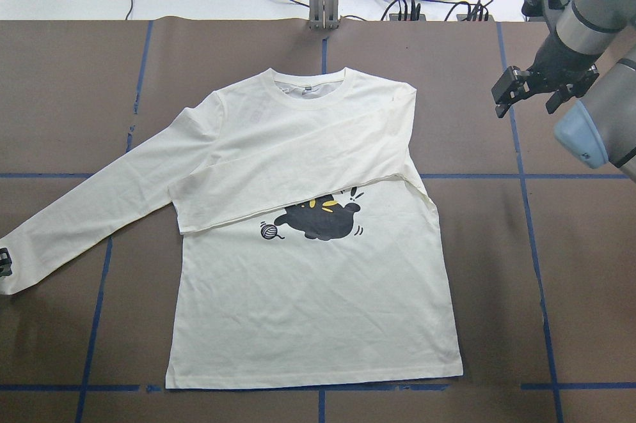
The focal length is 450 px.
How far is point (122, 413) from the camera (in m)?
0.74
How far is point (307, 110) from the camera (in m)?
0.94
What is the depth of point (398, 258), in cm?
83.6
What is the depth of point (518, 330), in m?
0.79
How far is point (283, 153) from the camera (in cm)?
90.6
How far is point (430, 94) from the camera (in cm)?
97.5
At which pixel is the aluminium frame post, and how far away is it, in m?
(324, 14), 0.991 m
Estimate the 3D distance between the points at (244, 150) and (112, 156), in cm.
26.5
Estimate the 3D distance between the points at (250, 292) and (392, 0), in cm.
84.7
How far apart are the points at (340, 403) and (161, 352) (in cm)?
32.0
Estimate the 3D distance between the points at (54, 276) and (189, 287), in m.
0.25
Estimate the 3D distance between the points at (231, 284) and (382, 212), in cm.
31.5
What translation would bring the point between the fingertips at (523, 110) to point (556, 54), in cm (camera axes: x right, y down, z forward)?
-2.0, -3.5, -15.5
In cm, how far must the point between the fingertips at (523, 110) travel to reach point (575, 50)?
17.6
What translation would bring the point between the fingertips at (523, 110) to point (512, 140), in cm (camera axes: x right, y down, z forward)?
4.9, 1.6, 16.9
